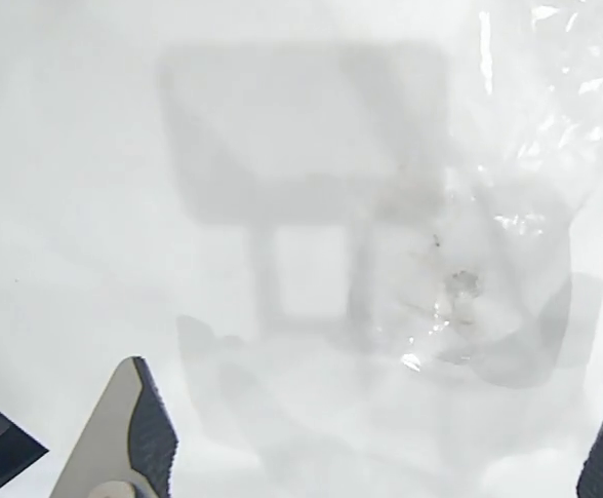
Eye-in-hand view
The spot at 458,236 closer than 7 inches to the lens? Write 1 for yes and 0 for no. 1
Is the spot at 245,218 more distant from the camera than 10 inches? Write 1 for yes and 0 for no. 0
Of the spot at 56,373 and the spot at 188,53, which has the smaller depth? The spot at 188,53.
What's the distance to the spot at 527,53 from the camera position? Round it. Say it as you would aloud. Four inches.
